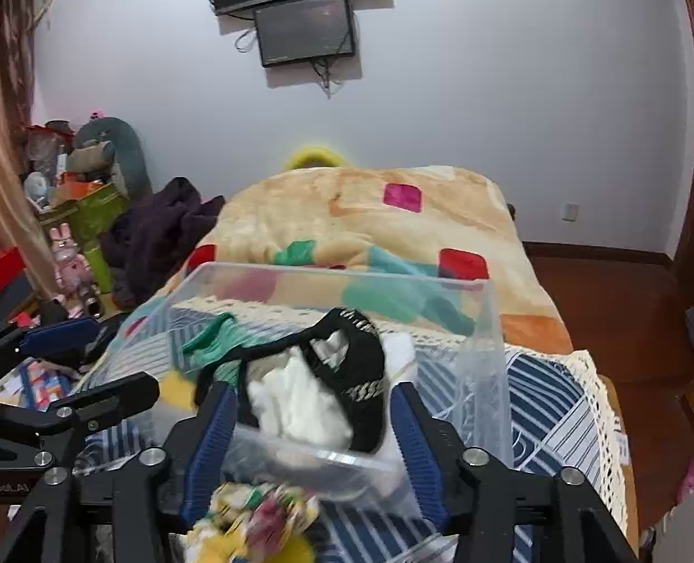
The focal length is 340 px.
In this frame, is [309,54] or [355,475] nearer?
[355,475]

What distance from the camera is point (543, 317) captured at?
43.6 centimetres

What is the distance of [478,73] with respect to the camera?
47.33 inches

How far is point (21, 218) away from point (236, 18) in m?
1.447

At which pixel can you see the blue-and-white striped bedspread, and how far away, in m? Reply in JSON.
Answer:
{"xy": [543, 400], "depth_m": 0.220}

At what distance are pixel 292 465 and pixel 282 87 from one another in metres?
1.534

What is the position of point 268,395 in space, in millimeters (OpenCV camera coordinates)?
(-47, 69, 197)

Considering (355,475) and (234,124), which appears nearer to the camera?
(355,475)

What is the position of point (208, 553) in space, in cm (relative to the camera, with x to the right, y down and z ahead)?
(-5.8, 12.0, 10.7)

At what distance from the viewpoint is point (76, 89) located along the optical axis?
4.202ft

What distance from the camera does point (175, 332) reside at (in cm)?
32.5

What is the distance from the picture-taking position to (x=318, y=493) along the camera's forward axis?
178 millimetres

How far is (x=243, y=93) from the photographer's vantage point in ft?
4.427

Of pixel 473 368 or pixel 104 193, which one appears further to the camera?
pixel 104 193

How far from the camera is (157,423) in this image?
7.22 inches

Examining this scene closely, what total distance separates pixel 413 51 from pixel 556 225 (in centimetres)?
107.5

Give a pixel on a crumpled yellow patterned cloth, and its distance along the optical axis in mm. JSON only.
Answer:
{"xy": [247, 528], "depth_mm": 119}

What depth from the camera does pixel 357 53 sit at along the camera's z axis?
48.10 inches

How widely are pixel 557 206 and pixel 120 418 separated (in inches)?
72.41
